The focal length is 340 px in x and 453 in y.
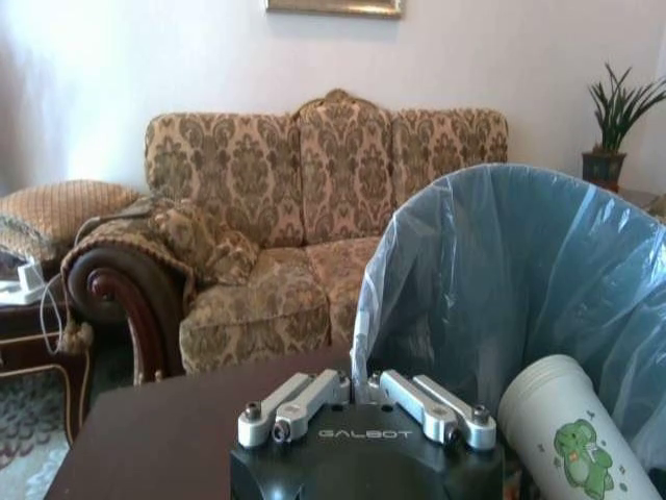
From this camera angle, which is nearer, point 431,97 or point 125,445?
point 125,445

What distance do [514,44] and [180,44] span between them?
6.936 feet

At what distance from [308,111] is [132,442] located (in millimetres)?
1474

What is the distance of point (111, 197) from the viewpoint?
1.54 m

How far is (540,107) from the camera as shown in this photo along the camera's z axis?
2.43 m

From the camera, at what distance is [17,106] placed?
168.6 cm

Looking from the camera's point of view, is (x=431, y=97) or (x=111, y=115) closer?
(x=111, y=115)

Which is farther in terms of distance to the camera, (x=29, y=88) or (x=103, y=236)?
(x=29, y=88)

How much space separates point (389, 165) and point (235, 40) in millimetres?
1000

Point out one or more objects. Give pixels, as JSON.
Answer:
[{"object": "grey-blue bag liner", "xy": [468, 271]}]

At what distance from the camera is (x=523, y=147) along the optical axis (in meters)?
2.45

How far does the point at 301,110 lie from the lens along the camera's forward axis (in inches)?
74.40

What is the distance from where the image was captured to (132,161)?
1.85 metres

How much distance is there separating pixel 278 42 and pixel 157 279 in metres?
1.27

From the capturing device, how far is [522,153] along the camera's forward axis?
96.10 inches

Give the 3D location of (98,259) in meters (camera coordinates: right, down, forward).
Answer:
(-0.767, 0.017, 1.080)

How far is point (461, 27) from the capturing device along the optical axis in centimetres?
217.0

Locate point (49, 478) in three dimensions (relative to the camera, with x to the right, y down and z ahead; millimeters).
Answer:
(-1039, 611, 1216)
